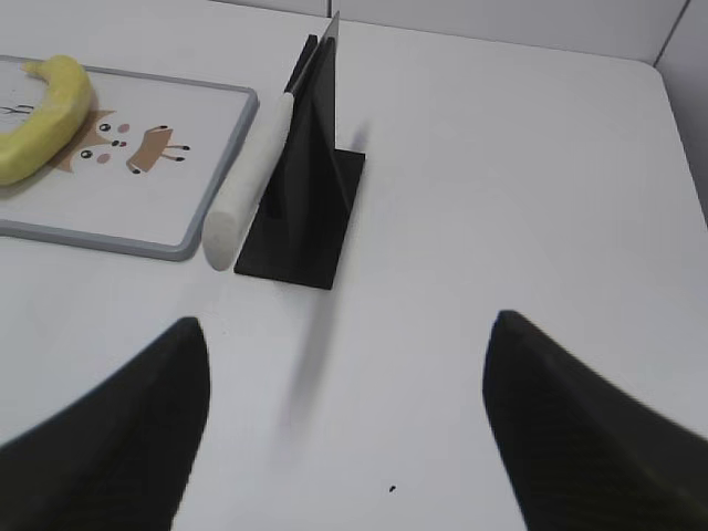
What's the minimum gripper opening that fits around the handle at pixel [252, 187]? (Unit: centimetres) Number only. 2.1
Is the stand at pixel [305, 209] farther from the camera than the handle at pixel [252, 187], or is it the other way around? stand
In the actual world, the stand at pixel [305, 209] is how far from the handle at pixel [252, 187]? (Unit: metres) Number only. 0.139
